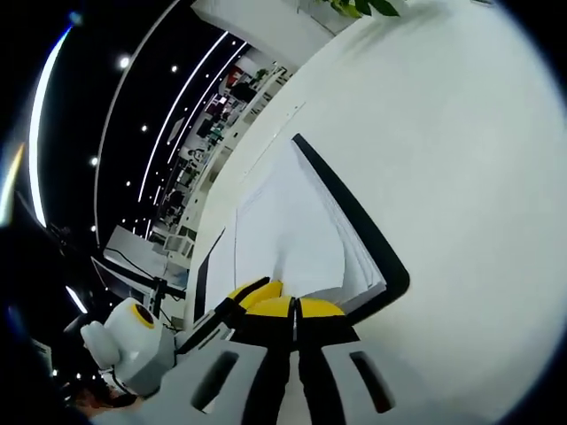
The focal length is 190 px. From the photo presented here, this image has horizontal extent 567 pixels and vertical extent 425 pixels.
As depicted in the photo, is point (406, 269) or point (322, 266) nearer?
point (406, 269)

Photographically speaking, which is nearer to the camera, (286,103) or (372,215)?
(372,215)

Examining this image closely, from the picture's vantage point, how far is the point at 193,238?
296.3cm

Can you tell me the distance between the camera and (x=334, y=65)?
0.379 m

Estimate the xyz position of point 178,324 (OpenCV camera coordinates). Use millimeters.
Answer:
(-1145, 1097, 1412)

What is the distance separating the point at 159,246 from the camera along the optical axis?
3.241 m

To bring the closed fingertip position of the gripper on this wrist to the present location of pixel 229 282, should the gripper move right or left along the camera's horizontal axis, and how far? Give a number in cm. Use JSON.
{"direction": "left", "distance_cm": 10.3}

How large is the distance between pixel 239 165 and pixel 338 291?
62.2 centimetres

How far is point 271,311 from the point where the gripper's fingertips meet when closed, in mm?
44

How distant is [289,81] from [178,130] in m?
5.925

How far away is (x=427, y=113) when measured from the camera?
0.397 ft

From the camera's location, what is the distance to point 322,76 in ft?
1.328

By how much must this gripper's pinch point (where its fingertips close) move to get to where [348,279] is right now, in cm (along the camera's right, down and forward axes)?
(3.5, -1.9, -0.6)

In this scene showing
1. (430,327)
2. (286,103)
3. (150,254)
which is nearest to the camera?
(430,327)

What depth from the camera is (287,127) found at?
40.4 centimetres

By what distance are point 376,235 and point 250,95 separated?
15.040 ft

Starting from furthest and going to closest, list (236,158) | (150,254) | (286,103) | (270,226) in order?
(150,254) → (236,158) → (286,103) → (270,226)

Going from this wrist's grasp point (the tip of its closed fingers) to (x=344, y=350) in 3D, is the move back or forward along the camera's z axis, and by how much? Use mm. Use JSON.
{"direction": "back", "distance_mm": 72}

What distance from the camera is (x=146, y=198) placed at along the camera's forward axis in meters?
4.605

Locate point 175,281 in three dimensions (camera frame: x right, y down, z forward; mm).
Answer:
(-2602, 1455, 3463)

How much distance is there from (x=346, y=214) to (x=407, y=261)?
2.74 inches

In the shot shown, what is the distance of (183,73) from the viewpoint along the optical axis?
9.833 ft

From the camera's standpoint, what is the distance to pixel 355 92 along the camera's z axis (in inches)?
9.28

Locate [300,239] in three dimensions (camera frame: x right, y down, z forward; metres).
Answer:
(0.009, 0.022, 0.179)

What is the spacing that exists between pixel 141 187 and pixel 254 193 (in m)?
6.088

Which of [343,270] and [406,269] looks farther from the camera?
[343,270]

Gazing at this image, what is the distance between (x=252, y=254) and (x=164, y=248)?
11.721ft
